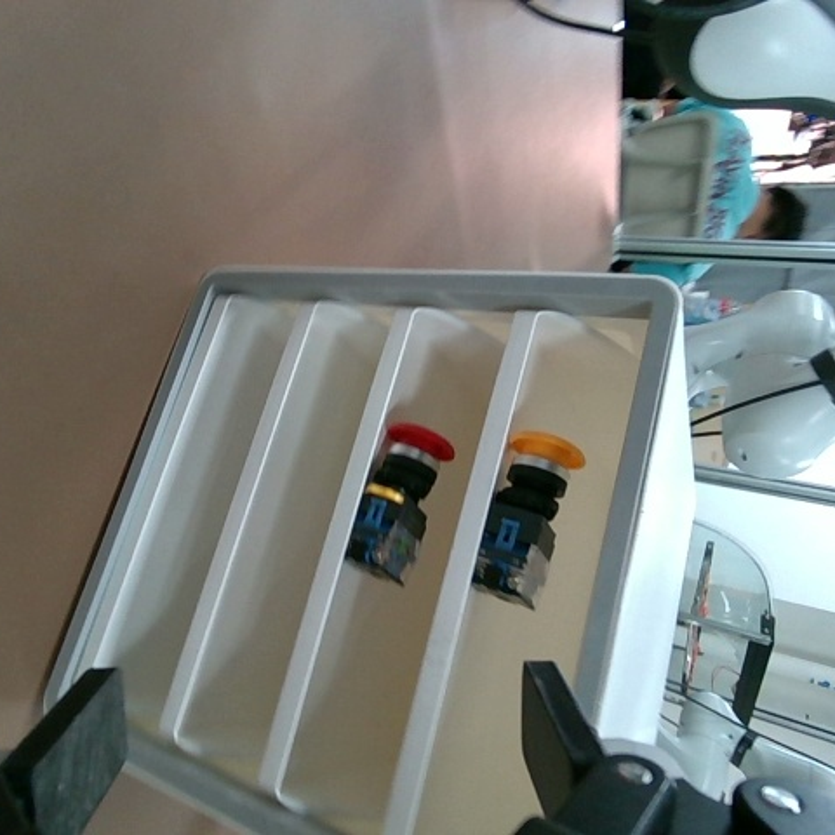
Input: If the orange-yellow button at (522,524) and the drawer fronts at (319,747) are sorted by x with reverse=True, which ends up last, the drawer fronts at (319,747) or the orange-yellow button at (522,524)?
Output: the drawer fronts
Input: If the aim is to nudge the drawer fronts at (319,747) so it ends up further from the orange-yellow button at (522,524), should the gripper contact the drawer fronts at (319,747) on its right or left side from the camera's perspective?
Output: right
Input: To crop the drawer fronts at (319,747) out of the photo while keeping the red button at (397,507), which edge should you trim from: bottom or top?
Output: bottom
